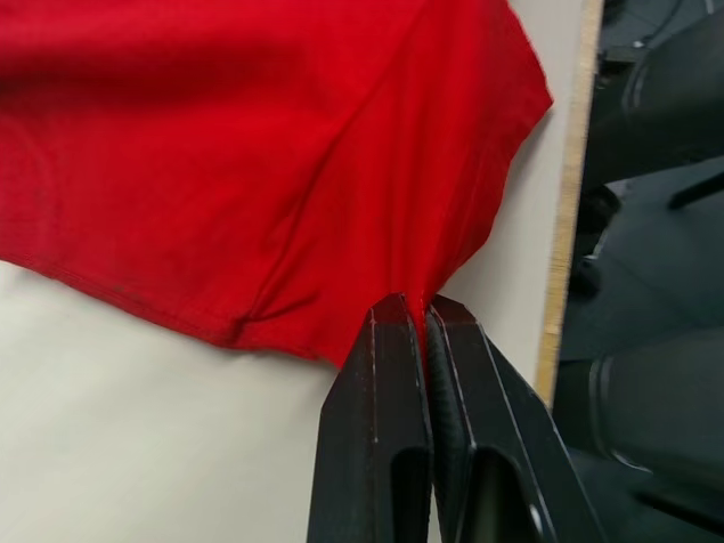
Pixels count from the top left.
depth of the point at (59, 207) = 17 centimeters
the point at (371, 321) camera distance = 8 centimeters
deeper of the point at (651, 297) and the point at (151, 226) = The point at (651, 297)
